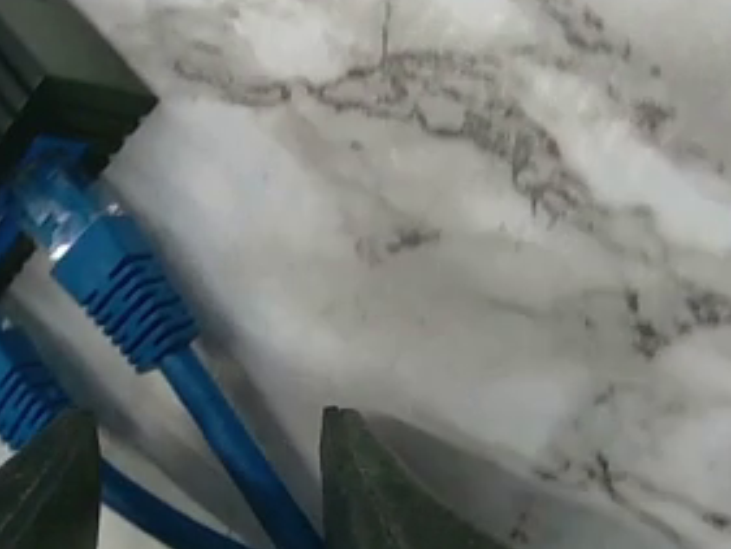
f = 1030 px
The distance from the camera to the blue plug located at (102,274) is fifteen centimetres.
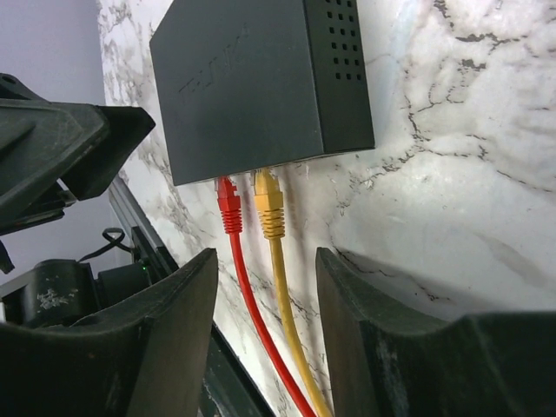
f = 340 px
The distance from the camera to the point at (350,103) is twelve centimetres.
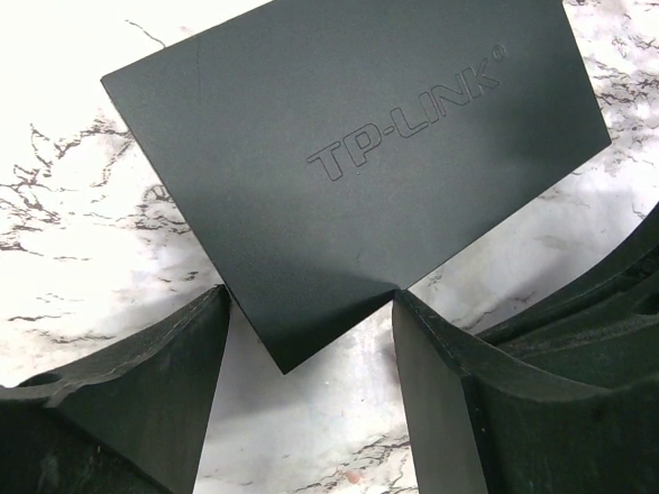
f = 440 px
The distance from the camera to the black switch located at (358,139) is fourteen centimetres.
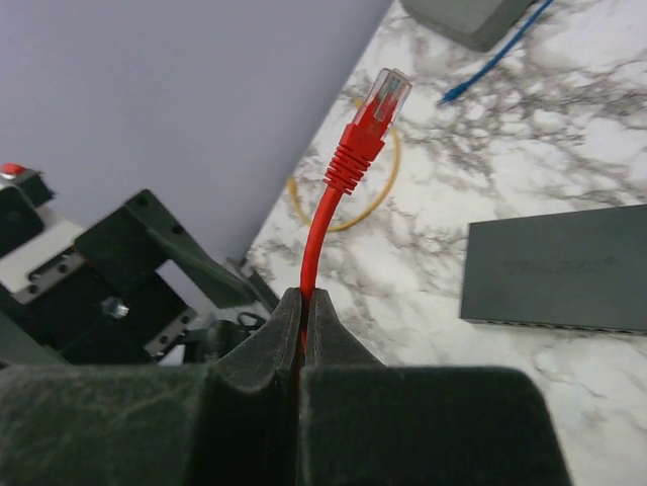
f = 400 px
The distance from the camera to the point at (268,127) is seventy-one centimetres.
